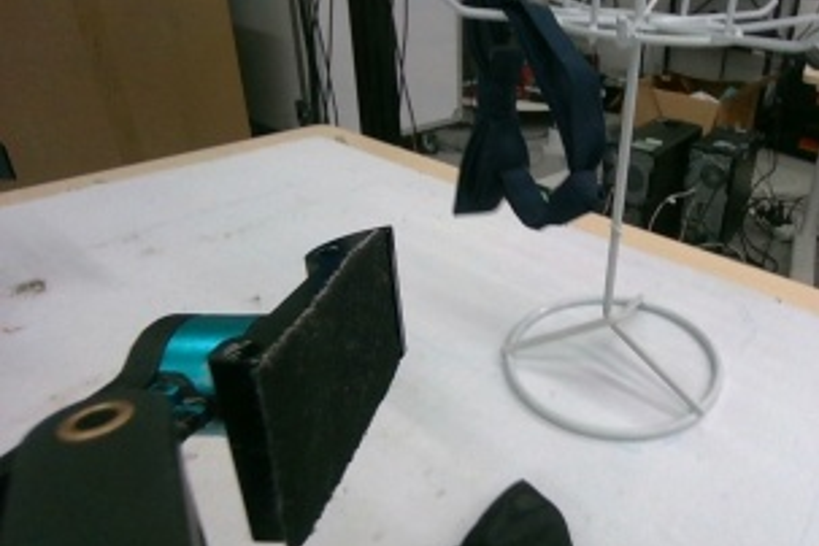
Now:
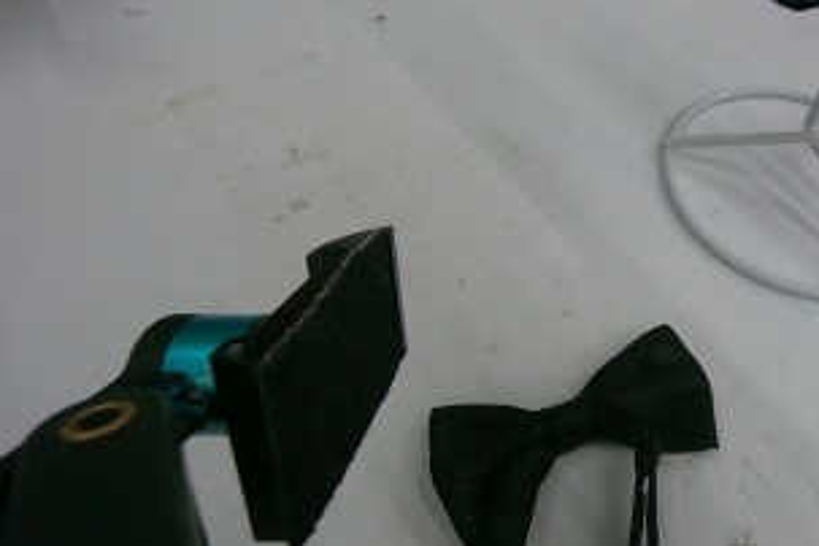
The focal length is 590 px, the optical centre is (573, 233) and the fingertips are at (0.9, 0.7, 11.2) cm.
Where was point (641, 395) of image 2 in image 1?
[510, 537]
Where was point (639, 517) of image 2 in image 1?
out of view
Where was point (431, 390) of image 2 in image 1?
out of view
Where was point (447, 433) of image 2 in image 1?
out of view
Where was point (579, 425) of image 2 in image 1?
out of view
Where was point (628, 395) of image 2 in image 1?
[499, 539]
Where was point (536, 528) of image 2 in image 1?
out of view
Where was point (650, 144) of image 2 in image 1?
[494, 353]
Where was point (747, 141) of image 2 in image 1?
[564, 334]
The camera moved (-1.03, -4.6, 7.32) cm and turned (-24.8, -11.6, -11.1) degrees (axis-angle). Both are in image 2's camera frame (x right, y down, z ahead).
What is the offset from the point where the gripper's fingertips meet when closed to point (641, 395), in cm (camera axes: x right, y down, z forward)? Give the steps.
Same point in image 1: (510, 537)
Lens distortion: small
Without the rotation = (510, 537) rotated by (24.8, 11.6, 11.1) degrees = (604, 254)
Disparity in y = 254 - 395 = -141 px
Pixels from centre = 254 - 233 = 21 px
Depth = (focal length * move down - pixels from centre * move ahead) / disparity = (590 * (-4.6) - 21 * 7.32) / (-141) = (-2714 - 153.72) / (-141) = -2867.72 / (-141) = 20.3 cm
Right of the camera = (x - centre x) * depth / focal length = (641 - 573) * 20.3 / 590 = 2.3 cm
Down from the camera = (y - centre y) * depth / focal length = (395 - 233) * 20.3 / 590 = 5.6 cm
From the fingertips = (right, down, depth) - fingertips = (2.3, 5.6, 20.3) - (0.9, 0.7, 11.2) = (1.4, 4.9, 9.1) cm
Between the fingers? no
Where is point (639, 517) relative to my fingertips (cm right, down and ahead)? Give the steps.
Same point in image 1: out of view, so can't triangulate
Estimated depth ~ 18.3 cm
Right of the camera = (x - centre x) * depth / focal length = (639 - 573) * 18.3 / 590 = 2.0 cm
Down from the camera = (y - centre y) * depth / focal length = (517 - 233) * 18.3 / 590 = 8.8 cm
From the fingertips = (right, down, depth) - fingertips = (2.0, 8.8, 18.3) - (0.9, 0.7, 11.2) = (1.1, 8.1, 7.1) cm
Between the fingers? no
